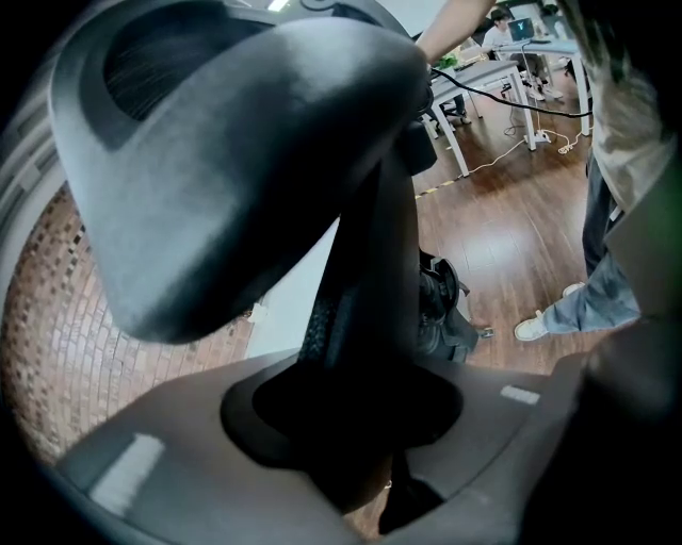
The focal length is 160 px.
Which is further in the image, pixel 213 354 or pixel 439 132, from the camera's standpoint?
pixel 439 132

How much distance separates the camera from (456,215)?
43.30 inches

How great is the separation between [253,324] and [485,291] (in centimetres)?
140.0

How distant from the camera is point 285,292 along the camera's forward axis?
78.7 centimetres

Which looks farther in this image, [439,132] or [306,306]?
[439,132]

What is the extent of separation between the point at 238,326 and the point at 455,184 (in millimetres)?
2044

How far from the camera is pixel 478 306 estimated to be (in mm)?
758

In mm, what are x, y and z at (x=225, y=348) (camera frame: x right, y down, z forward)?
(-647, 441, 726)

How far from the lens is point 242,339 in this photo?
0.806 metres

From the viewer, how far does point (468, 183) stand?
111.0 cm

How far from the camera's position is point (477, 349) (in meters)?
0.662

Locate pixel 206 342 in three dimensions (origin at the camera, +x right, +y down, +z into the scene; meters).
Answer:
(-0.723, 0.389, 0.663)

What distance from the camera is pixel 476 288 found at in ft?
2.646

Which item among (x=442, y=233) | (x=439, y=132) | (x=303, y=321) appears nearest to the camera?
(x=303, y=321)

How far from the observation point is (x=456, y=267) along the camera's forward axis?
95.3cm

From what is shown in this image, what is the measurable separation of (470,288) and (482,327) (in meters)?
0.245

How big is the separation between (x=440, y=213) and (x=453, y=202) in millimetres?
151

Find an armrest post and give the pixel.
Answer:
(362,267)
